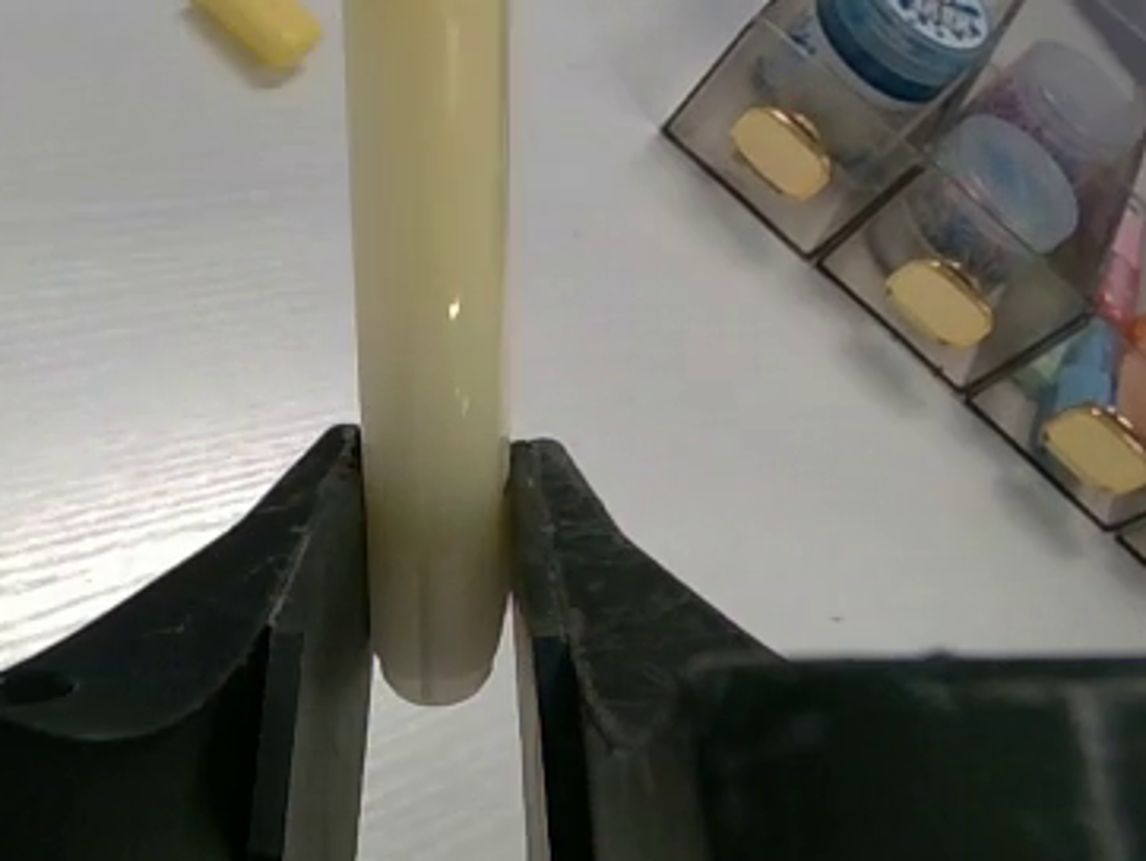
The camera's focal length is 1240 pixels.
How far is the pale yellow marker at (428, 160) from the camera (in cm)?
10.6
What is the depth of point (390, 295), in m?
0.11
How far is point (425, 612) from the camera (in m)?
0.12
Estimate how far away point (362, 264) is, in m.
0.11
